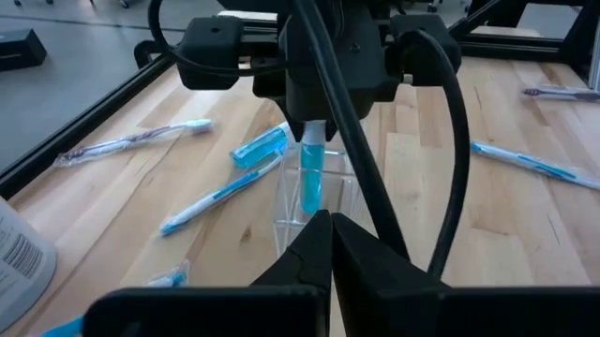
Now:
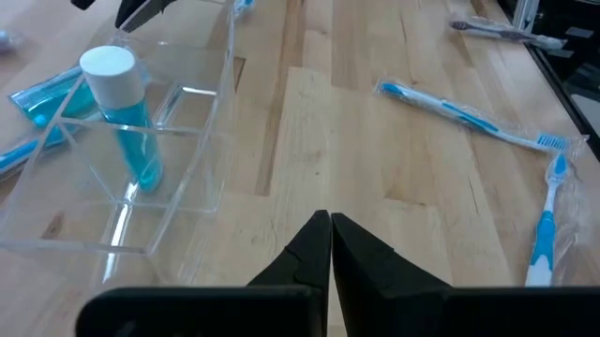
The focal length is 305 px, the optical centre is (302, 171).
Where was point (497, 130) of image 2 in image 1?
[574, 177]
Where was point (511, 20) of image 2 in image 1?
[587, 83]
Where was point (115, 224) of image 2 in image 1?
[282, 234]
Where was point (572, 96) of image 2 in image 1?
out of view
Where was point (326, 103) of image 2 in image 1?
[418, 158]
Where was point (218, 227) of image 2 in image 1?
hidden
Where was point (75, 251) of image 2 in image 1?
[261, 249]
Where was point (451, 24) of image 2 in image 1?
[523, 92]
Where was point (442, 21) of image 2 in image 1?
[514, 90]
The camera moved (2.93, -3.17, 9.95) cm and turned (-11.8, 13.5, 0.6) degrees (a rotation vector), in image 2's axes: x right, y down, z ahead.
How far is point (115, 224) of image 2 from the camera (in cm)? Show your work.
Same point in image 1: (282, 234)
Lens distortion: small
With the camera's turn undone = (282, 234) rotated by (11.8, -13.5, -0.6) degrees = (209, 172)
Shift in x = 209 - 115 = 94 px
Pixels from centre = 209 - 302 = -93 px
Depth = (focal length * move right - pixels from centre * move ahead) / shift = (305 * 2.93 - (-93) * 9.95) / 94 = (893.65 - (-925.35)) / 94 = 1819 / 94 = 19.4 cm
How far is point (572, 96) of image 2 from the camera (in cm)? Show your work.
Same point in image 1: out of view, so can't triangulate
Estimated depth ~ 36.2 cm
